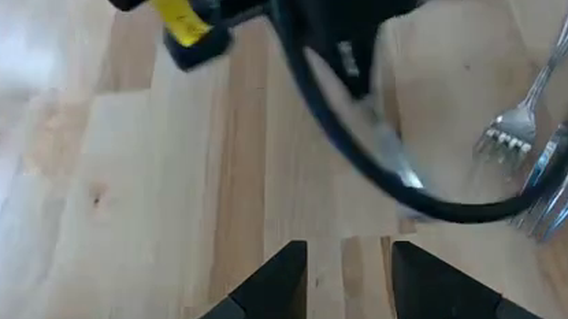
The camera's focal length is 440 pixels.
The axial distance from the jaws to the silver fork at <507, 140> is one hundred sixty-four millimetres.
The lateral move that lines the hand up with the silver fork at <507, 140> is one hundred eight millimetres to the right.
